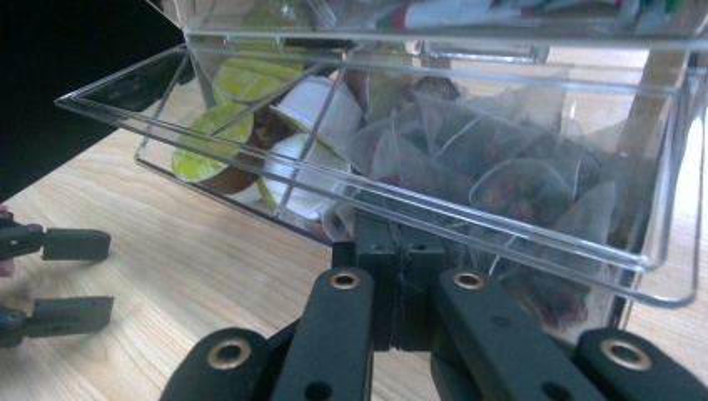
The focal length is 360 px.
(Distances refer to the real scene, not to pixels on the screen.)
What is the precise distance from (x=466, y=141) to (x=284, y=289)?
5.54 inches

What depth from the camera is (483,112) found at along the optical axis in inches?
6.86

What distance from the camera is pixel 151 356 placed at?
8.45 inches

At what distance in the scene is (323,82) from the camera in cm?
19.6

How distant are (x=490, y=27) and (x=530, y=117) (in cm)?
5.4

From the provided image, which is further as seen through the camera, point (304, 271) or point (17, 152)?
point (17, 152)

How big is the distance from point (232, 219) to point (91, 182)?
0.683 ft

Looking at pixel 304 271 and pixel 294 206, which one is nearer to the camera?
pixel 294 206

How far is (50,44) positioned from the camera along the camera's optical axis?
0.54 m

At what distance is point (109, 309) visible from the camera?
0.762 ft

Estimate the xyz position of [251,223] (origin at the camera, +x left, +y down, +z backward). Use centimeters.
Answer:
(7.9, 1.8, -28.0)

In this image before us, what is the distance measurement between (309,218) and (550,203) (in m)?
0.10

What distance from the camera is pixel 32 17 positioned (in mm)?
519

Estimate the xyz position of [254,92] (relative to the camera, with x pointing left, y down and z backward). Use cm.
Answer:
(5.6, -6.1, -20.5)

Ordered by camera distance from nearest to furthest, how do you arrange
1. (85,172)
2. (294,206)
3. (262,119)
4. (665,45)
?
(665,45)
(294,206)
(262,119)
(85,172)

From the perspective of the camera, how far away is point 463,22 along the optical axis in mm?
132

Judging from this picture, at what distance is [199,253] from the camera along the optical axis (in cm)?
26.9
